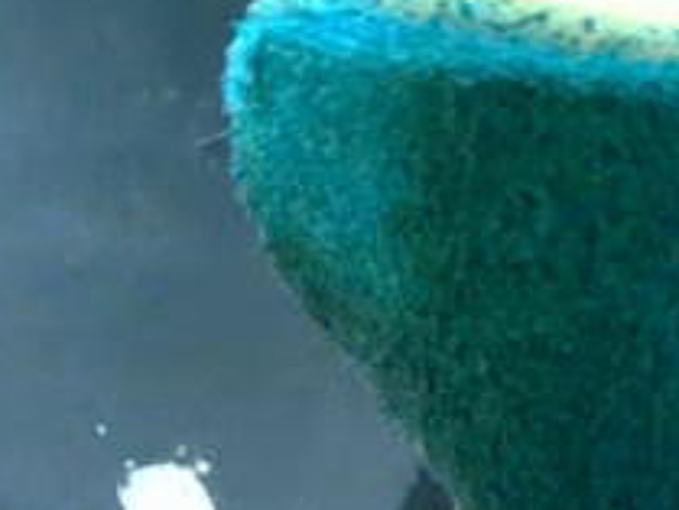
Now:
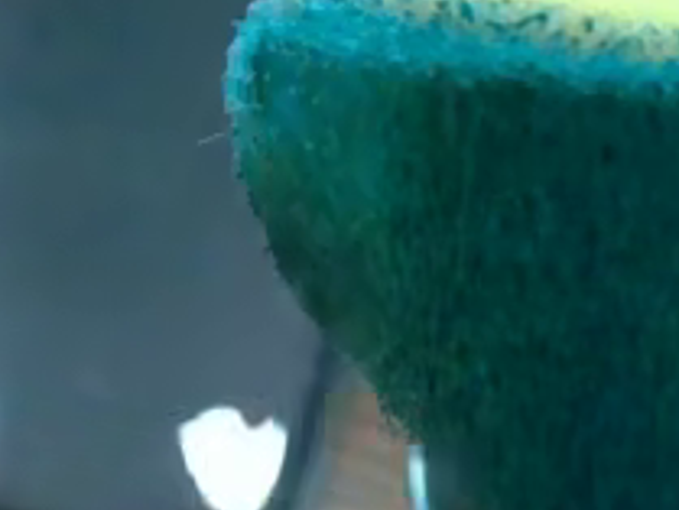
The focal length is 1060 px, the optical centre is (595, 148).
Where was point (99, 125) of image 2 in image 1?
[257, 231]
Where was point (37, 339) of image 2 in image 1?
[172, 419]
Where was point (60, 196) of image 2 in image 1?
[212, 291]
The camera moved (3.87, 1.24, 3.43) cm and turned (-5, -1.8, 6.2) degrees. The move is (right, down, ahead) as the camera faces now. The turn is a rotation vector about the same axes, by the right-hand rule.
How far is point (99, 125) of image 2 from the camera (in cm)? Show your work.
Same point in image 1: (257, 231)
Lens distortion: small
Corrected for the turn = (257, 231) rotated by (5, 1.8, -6.2) degrees = (300, 172)
Shift in x = 300 − 99 = 201 px
Pixels from centre = 300 − 595 = -295 px
Depth = (focal length × move right − pixels from centre × move ahead) ÷ shift = (1060 × 3.87 − (-295) × 3.43) ÷ 201 = (4102.2 − (-1011.85)) ÷ 201 = 5114.05 ÷ 201 = 25.4 cm
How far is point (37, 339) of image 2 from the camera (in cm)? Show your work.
Same point in image 1: (172, 419)
Lens distortion: small
Corrected for the turn = (172, 419) rotated by (5, 1.8, -6.2) degrees = (244, 361)
Shift in x = 244 − 37 = 207 px
Pixels from centre = 244 − 595 = -351 px
Depth = (focal length × move right − pixels from centre × move ahead) ÷ shift = (1060 × 3.87 − (-351) × 3.43) ÷ 207 = (4102.2 − (-1203.93)) ÷ 207 = 5306.13 ÷ 207 = 25.6 cm
